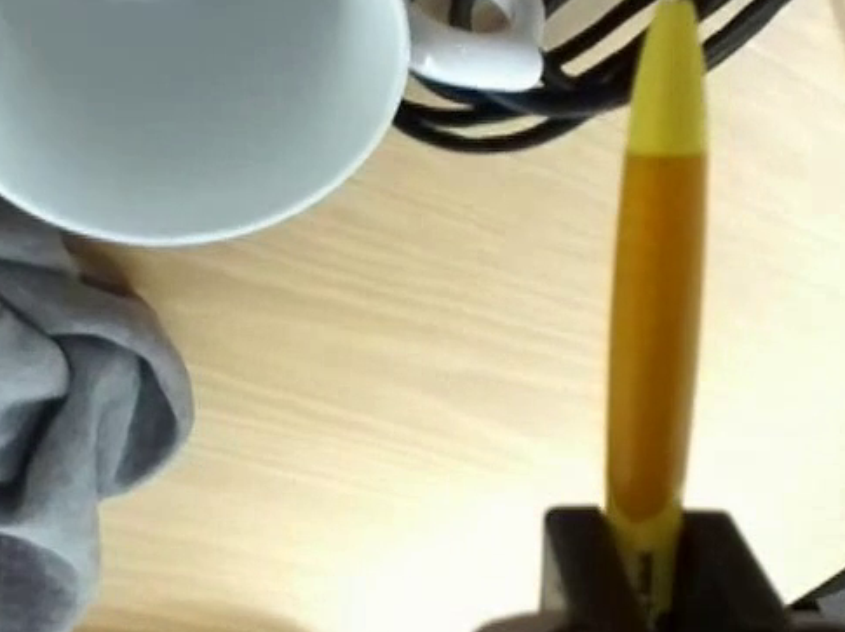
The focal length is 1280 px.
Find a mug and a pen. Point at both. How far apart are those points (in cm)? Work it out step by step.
Mug: at (169, 86), depth ≈ 29.8 cm
Pen: at (654, 293), depth ≈ 15.0 cm
Gap in the image plane ≈ 10.7 cm
Depth gap = 29.8 - 15.0 = 14.8 cm
Straight-line distance = √(gap in the image plane² + depth gap²) = √(10.7² + 14.8²) = 18.3 cm
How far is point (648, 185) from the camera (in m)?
0.147
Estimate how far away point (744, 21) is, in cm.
35.1
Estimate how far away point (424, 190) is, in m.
0.420
